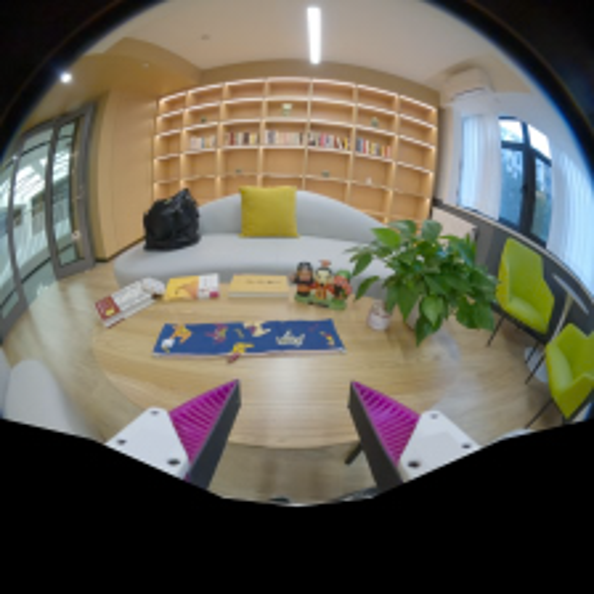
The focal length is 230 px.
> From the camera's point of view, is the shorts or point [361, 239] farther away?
Not in view.
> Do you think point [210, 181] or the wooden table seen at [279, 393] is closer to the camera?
wooden table seen at [279, 393]
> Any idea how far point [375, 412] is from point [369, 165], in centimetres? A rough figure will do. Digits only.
325
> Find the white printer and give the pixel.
Not in view.
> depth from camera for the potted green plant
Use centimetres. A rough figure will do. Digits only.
49
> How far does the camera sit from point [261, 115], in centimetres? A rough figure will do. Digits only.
218
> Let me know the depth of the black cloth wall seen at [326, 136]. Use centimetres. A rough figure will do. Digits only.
No black cloth wall visible.
